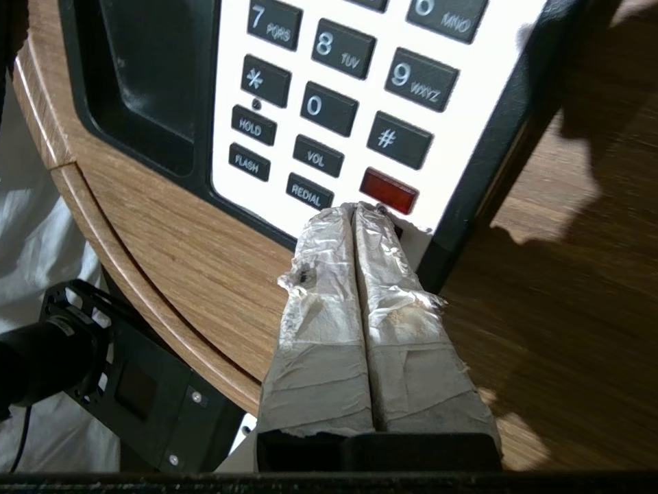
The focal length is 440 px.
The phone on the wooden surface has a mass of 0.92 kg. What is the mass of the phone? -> The phone's mass is 0.92 kg.
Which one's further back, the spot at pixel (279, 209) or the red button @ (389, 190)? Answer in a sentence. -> Between the red button @ (389, 190) and the spot at pixel (279, 209), the one that lies farther from the camera is the spot at pixel (279, 209).
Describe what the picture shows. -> A gripper with two worn, tape-wrapped fingers reaches toward the lower keys of a desk phone with a white keypad panel, which sits on a wooden surface with a curved edge.
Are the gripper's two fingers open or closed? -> The two fingers are closed together, with only a thin gap between them.
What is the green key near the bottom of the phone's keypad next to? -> There is no green key; the coloured key near the bottom is red, and it sits next to the REDIAL and VOL keys.
